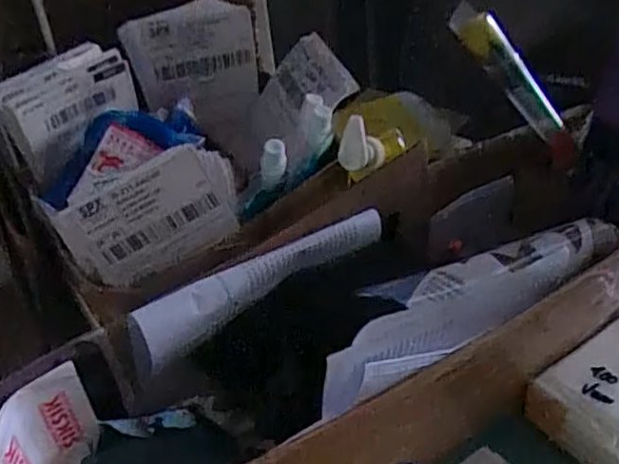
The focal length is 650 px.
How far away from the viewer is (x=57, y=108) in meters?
0.520

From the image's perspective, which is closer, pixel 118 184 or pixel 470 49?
pixel 118 184

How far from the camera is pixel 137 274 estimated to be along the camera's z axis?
486mm

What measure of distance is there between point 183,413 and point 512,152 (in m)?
0.398

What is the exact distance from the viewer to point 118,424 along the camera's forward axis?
18.11 inches

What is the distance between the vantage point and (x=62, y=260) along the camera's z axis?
504 millimetres

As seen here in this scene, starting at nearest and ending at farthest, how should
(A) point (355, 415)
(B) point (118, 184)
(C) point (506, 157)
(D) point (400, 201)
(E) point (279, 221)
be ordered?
(A) point (355, 415), (B) point (118, 184), (E) point (279, 221), (D) point (400, 201), (C) point (506, 157)

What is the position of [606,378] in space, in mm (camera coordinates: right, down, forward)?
(233, 116, 517)

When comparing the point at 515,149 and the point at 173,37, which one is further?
the point at 515,149

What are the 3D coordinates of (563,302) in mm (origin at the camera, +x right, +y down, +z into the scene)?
(185, 52, 478)

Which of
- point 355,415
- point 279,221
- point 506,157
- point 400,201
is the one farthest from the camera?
point 506,157

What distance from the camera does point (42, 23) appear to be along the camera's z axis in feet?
1.831

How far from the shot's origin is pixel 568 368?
0.532 metres

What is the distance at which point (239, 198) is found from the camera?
0.496 meters

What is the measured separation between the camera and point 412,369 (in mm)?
430

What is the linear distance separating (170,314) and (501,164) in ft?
1.204

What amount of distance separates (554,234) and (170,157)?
29.8 cm

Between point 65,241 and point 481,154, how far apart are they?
39.0 centimetres

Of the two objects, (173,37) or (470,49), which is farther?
(470,49)

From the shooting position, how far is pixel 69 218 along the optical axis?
0.460m

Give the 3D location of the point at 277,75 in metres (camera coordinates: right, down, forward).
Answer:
(-0.032, -0.156, 0.652)

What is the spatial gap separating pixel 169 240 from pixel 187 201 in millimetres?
33

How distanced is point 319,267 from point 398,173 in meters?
0.114
